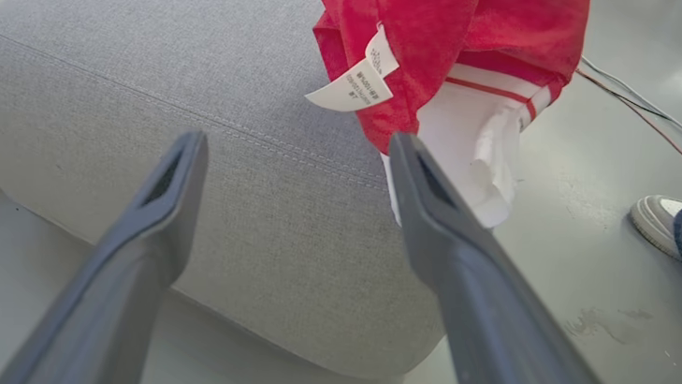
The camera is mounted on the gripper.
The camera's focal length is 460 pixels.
### 70 cm — is the spot at pixel 329,311 closer than that to the camera? (yes/no)
yes

### Tell me which of the spot at pixel 447,208 and the spot at pixel 636,28 is more distant from the lens.
spot at pixel 636,28

### Which of the spot at pixel 385,373 or the spot at pixel 61,335 is the shorter distance from the camera?
spot at pixel 61,335

### Measure how far the spot at pixel 230,16 and the spot at pixel 61,335 are from each other. Report lengths in centimetres. Number only.
41.7

### Tell which is farther away: the spot at pixel 230,16 or the spot at pixel 109,319.
spot at pixel 230,16

### What's the length of the vector from the spot at pixel 385,373 to the spot at pixel 636,28, in centimetres? Number only.
156.2

